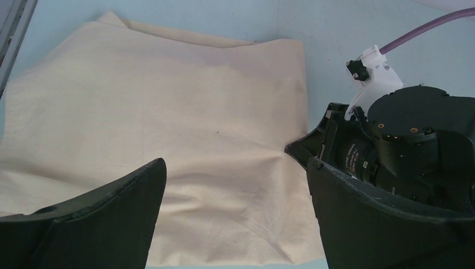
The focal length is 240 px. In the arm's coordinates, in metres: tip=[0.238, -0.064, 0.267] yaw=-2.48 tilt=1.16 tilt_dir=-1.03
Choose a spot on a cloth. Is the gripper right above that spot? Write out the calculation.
Cloth: pixel (133, 97)
Spot straight below the gripper: (200, 186)
Offset right in the image ≈ -0.113 m
Offset up in the image ≈ 0.145 m
Image right, in the arm's axes = (cos(yaw), sin(yaw)) = (cos(-2.48), sin(-2.48)) = (-0.789, -0.614)
Image up, in the arm's axes = (-sin(yaw), cos(yaw)) = (0.614, -0.789)
Move = offset right × image right + offset up × image up = -0.113 × (-0.789, -0.614) + 0.145 × (0.614, -0.789) = (0.178, -0.045) m
Target = tip + move = (0.238, -0.064) + (0.178, -0.045) = (0.416, -0.109) m
Distance to move = √(0.178² + (-0.045)²) = 0.184 m
Lined up (within 0.02 m)? 0.184 ≥ 0.02, so no
